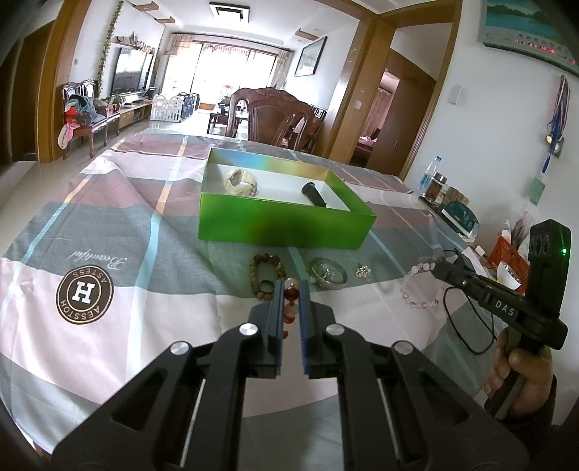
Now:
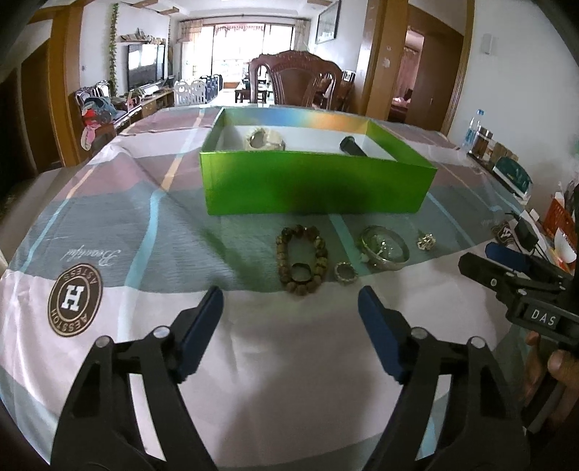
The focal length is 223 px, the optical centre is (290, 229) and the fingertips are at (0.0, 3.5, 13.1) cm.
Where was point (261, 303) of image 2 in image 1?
[240, 304]
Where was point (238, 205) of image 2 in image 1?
[221, 235]
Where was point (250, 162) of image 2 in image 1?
[235, 205]
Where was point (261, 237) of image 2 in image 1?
[237, 260]
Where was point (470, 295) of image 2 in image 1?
[398, 312]
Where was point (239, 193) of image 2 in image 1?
[223, 226]
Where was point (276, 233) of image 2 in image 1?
[248, 258]
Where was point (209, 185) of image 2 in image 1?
[202, 218]
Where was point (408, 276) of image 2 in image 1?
[346, 295]
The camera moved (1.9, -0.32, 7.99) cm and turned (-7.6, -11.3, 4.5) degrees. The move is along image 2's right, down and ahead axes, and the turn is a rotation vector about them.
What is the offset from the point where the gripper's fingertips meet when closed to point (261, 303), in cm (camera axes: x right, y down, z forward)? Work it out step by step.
In image 1: (240, 304)
Lens distortion: too large to triangulate
Depth ≈ 16.1 cm
Right of the camera ≈ -2.1 cm
Down from the camera ≈ 5.5 cm
From the fingertips = (right, down, depth) − fingertips = (-2.1, 5.5, 16.1) − (0.0, 3.5, 13.1) = (-2.1, 2.0, 3.0) cm
If I closed now, would that point be between the fingertips? no
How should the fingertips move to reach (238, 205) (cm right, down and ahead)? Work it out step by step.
In image 1: (221, 235)
Lens distortion: small
Corrected for the turn = (221, 235) rotated by (7.6, 11.3, -4.5) degrees = (266, 209)
Parallax in x = 266 − 238 = 28 px
Pixels from centre = 266 − 290 = -24 px
Depth = (focal length × move right − pixels from centre × move ahead) ÷ parallax = (223 × 1.9 − (-24) × 7.99) ÷ 28 = (423.7 − (-191.76)) ÷ 28 = 615.46 ÷ 28 = 22.0 cm
Right of the camera = (x − centre x) × depth ÷ focal length = (238 − 290) × 22.0 ÷ 223 = -5.1 cm
Down from the camera = (y − centre y) × depth ÷ focal length = (205 − 229) × 22.0 ÷ 223 = -2.4 cm
From the fingertips = (right, down, depth) − fingertips = (-5.1, -2.4, 22.0) − (0.0, 3.5, 13.1) = (-5.1, -5.9, 8.9) cm
If I closed now, would that point be between the fingertips? no
